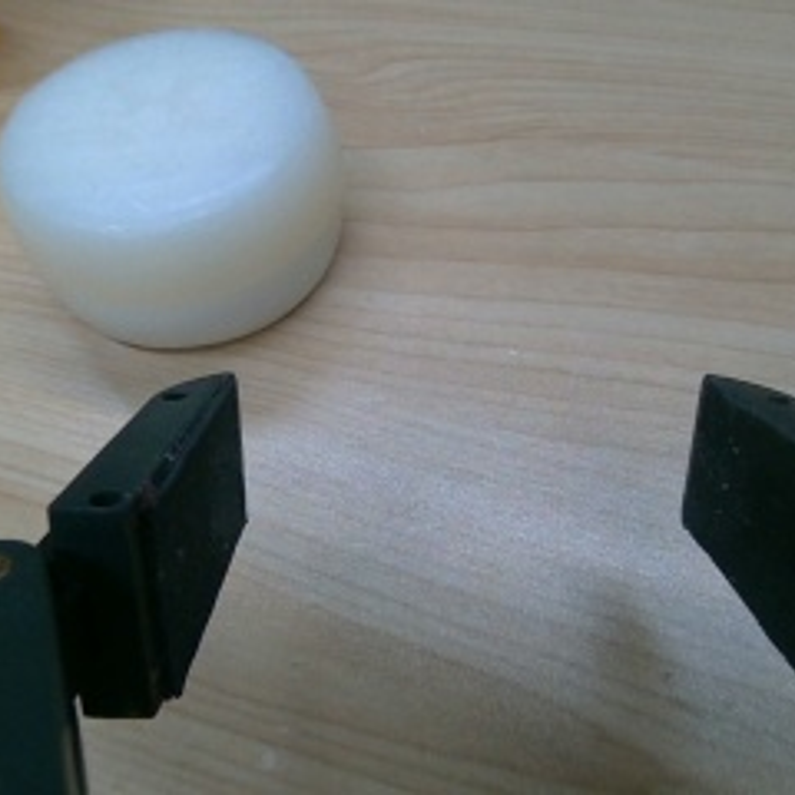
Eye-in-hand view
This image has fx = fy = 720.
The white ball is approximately 6.0 centimeters in width.
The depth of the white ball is 12.4 centimeters.
